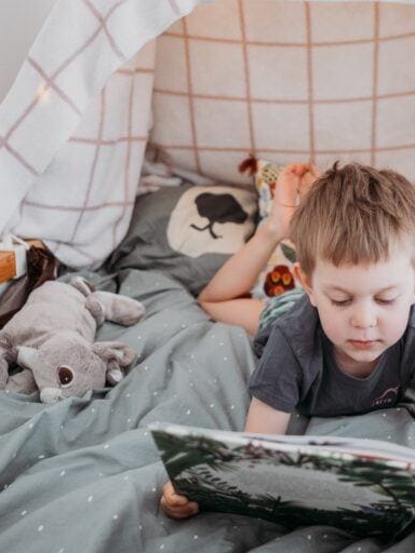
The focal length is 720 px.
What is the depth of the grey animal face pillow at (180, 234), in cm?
162.3
